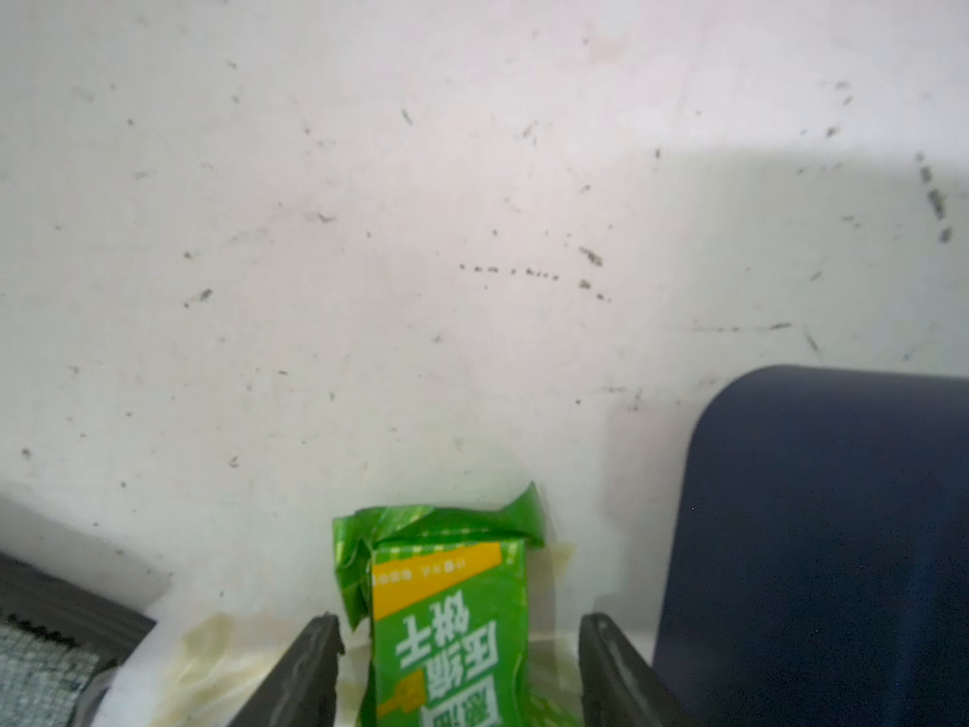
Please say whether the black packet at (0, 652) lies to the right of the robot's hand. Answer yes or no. no
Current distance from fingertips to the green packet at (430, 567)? About 0.019m straight-line.
